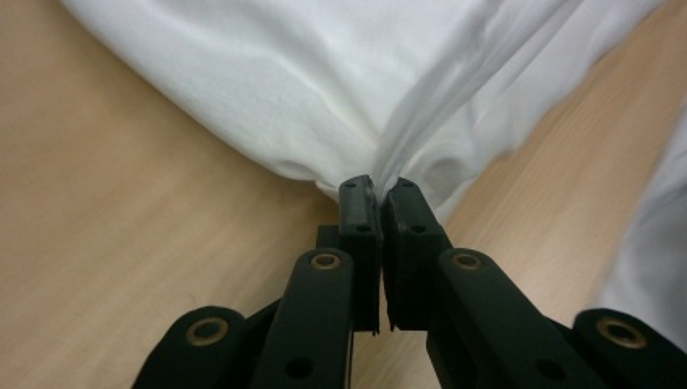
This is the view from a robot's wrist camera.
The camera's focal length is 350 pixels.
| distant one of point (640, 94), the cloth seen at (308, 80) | point (640, 94) |
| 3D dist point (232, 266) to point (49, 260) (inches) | 3.1 |
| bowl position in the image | not in the image |
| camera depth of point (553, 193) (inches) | 7.0 |
